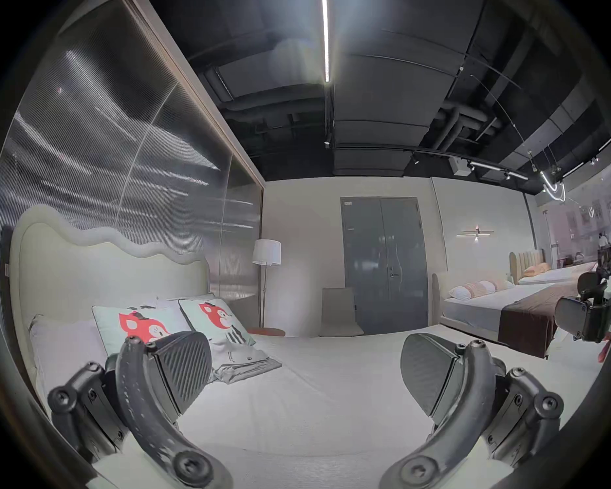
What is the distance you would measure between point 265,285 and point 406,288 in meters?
2.305

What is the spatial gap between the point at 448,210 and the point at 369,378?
3.491 meters

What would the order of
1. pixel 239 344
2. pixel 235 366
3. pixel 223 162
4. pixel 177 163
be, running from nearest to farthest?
pixel 235 366 → pixel 239 344 → pixel 177 163 → pixel 223 162

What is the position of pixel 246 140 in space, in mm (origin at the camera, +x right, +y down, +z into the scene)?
(-1242, -2164, 3380)

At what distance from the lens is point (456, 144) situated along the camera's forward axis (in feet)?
9.540

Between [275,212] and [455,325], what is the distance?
11.091ft

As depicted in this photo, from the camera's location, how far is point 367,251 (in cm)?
288.6

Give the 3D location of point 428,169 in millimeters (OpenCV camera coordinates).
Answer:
(2490, -1528, 3048)

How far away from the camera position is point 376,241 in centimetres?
290.0

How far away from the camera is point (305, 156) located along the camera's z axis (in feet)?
11.139

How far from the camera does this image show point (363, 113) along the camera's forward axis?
177.7 cm

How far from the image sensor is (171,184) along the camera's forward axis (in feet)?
3.710

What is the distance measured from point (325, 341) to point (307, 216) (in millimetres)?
2262

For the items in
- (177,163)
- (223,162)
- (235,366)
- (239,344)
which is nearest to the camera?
(235,366)

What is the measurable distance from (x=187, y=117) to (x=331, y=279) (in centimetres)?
279.0

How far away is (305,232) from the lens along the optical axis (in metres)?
3.051

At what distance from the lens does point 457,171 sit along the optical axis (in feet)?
9.260

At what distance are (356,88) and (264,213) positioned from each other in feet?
7.901

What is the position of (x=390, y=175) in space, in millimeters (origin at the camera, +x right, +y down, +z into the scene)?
(1559, -1276, 3044)

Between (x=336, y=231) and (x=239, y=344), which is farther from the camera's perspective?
(x=336, y=231)

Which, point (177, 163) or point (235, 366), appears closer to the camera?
point (235, 366)

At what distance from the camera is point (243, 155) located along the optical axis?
235.6cm
